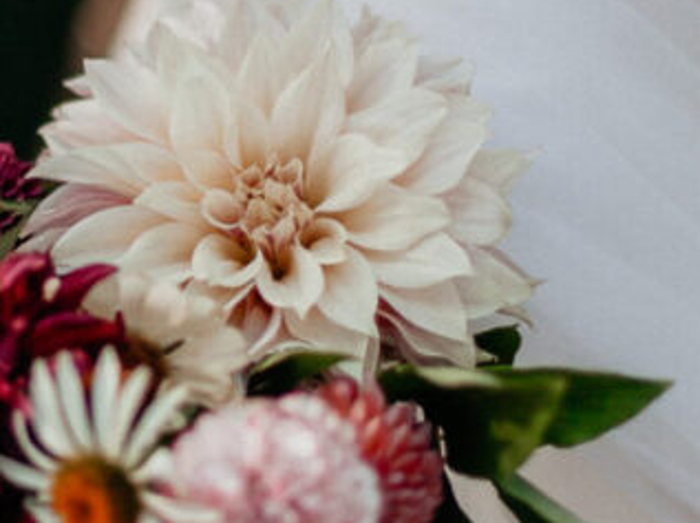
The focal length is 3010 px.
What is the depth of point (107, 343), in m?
0.932
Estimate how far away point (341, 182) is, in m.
0.976
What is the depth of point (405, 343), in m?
0.992
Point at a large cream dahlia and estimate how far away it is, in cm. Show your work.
Location: (290, 184)
Edges: (56, 122), (531, 283)
Apparent size = √((531 - 56)² + (283 - 122)²) = 502 px
True size ≈ 16.4 cm
Depth = focal length · true size / apparent size = 3010 · 16.4 / 502 = 98.3 cm
